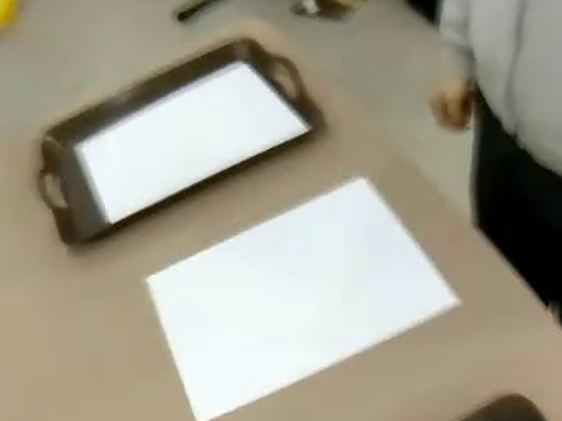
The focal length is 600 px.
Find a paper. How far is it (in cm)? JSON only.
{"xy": [329, 278], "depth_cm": 64.7}
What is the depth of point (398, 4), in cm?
244.4
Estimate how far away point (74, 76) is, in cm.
279.5
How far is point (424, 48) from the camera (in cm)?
221.0
